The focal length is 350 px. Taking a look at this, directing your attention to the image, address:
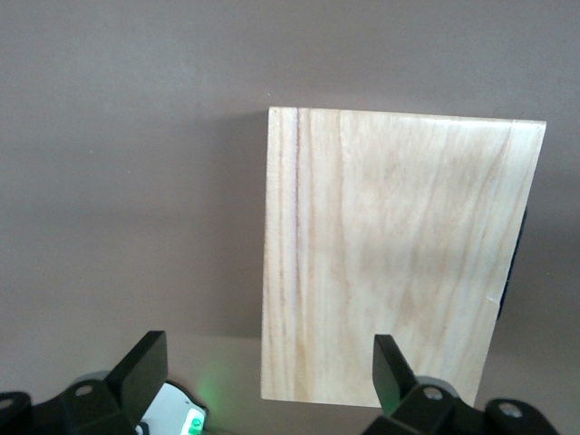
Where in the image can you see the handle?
(513,261)

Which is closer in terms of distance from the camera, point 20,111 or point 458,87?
point 458,87

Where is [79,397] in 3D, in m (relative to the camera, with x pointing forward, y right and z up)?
(0.102, -0.063, -0.052)

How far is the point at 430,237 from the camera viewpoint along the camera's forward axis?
35.9 cm

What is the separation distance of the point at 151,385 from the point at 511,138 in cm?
35.2

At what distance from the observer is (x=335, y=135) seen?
332 millimetres

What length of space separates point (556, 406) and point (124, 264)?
84.7 cm

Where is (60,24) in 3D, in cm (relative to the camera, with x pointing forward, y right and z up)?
(50.8, -33.9, 28.6)

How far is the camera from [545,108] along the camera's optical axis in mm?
512

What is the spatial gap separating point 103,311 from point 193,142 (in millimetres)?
364

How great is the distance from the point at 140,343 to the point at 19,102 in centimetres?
59.1

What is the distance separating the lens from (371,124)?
0.33m

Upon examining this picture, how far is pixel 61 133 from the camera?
0.55m

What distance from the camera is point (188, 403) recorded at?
2.244 ft

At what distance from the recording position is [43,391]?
71.1 cm

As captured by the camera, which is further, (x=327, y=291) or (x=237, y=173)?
(x=237, y=173)

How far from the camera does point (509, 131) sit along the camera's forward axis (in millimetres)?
325

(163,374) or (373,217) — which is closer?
(163,374)
